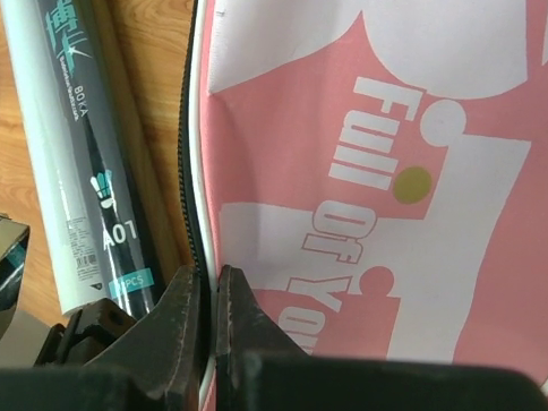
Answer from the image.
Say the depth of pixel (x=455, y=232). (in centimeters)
16 cm
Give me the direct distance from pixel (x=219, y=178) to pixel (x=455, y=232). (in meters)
0.08 m
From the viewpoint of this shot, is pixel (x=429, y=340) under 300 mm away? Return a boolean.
true
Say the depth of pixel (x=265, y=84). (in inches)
5 in
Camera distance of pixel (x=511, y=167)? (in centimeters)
16 cm
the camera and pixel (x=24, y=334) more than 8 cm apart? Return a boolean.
true
